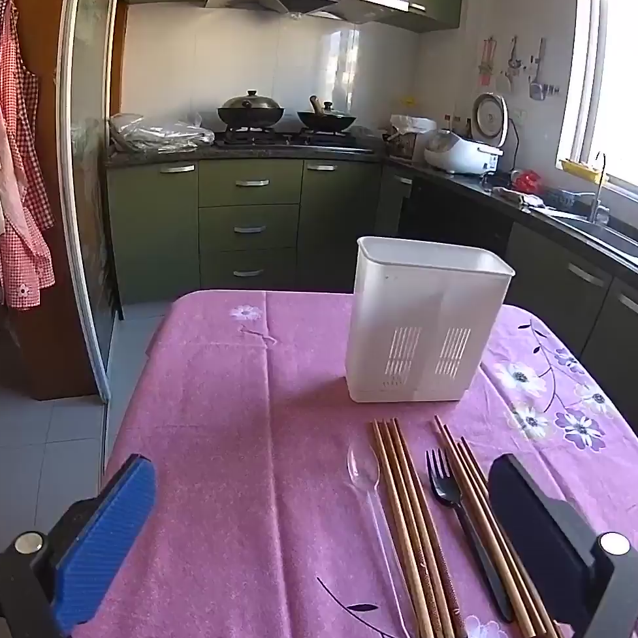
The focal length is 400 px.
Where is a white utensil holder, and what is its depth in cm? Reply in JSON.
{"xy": [423, 325], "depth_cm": 36.0}
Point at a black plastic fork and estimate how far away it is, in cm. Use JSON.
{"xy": [462, 520], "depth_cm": 29.7}
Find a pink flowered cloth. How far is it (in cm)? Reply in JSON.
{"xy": [246, 442], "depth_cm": 35.4}
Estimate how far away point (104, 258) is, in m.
1.532
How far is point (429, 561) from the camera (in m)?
0.264
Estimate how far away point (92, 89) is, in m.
1.125
